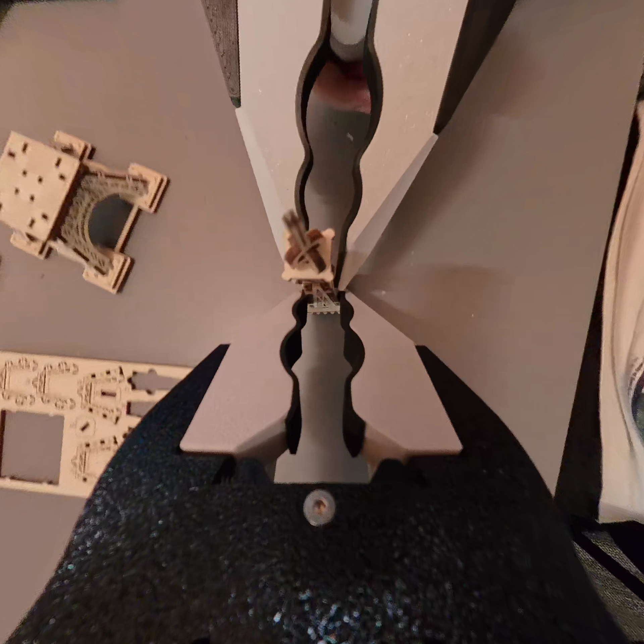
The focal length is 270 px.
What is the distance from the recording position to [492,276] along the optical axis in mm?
163

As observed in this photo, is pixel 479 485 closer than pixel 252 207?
Yes

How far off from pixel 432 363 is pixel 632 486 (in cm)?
25.8

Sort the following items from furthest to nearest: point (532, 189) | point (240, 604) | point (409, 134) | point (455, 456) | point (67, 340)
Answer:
point (67, 340) → point (532, 189) → point (409, 134) → point (455, 456) → point (240, 604)

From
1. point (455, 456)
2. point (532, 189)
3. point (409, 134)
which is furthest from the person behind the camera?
point (532, 189)

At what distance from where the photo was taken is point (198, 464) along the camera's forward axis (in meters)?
0.06

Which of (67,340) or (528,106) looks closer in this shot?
(528,106)

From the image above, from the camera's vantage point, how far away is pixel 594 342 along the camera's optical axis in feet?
0.66

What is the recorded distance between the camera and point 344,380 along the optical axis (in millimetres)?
169

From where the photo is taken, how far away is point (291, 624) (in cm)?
3.8

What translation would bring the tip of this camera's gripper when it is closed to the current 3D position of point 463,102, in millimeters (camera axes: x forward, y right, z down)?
(14, 87, -121)

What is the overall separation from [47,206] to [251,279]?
0.11 meters

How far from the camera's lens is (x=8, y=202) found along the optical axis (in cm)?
14.9

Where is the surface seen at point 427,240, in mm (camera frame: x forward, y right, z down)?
(167, 65, -50)

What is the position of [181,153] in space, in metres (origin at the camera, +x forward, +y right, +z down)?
(0.181, -0.094, -0.112)

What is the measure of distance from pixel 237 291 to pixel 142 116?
137 mm

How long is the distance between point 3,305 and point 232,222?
0.17 m

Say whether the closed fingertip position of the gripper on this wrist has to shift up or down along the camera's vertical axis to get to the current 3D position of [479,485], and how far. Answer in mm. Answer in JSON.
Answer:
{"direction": "down", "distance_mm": 49}

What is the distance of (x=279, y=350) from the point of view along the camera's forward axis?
0.09 meters

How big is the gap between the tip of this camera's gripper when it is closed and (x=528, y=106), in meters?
0.17

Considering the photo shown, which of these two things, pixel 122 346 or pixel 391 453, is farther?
pixel 122 346

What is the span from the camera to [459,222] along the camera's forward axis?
166 millimetres

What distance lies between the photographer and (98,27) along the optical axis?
0.19 meters

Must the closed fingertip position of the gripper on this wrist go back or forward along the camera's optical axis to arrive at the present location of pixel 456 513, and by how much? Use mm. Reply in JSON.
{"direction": "back", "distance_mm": 103}

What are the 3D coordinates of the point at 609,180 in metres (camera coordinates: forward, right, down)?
(0.159, 0.169, -0.083)

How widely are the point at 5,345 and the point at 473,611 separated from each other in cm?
28.5

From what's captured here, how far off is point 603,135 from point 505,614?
0.785ft
